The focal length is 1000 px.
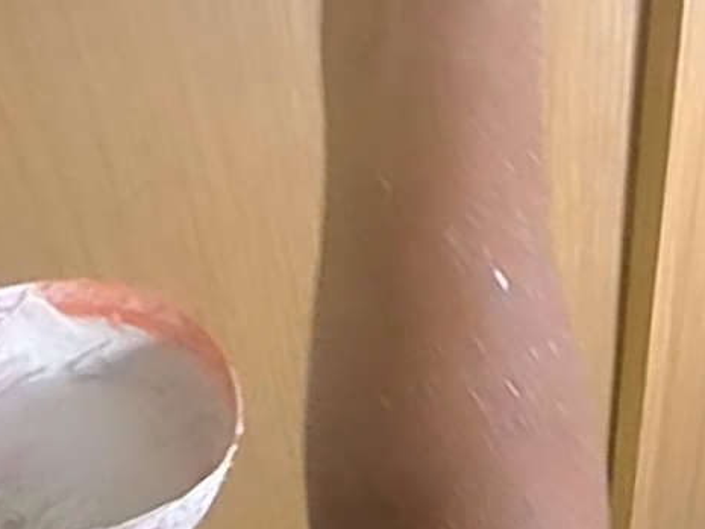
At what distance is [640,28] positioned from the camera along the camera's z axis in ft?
3.627

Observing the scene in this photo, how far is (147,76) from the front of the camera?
103.5 centimetres

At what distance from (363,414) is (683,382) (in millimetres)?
1283

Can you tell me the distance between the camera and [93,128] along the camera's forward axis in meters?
1.054

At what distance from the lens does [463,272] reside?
11.04 inches

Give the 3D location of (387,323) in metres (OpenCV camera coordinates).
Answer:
(0.010, 0.017, 0.290)

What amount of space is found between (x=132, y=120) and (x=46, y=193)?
116 mm

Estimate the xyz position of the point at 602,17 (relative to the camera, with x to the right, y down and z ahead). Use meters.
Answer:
(0.267, -0.260, 1.077)

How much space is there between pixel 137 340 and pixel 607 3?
0.641m

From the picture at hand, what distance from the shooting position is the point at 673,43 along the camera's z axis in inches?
43.30

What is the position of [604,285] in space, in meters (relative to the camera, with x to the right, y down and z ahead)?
(0.322, 0.025, 1.255)

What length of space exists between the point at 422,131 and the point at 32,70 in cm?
80.2

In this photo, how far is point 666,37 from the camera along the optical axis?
110.5 cm

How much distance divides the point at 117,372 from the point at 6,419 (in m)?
0.075

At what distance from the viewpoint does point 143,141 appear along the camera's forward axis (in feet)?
3.496

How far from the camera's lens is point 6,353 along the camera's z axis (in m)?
0.682

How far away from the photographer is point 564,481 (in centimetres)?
28.2
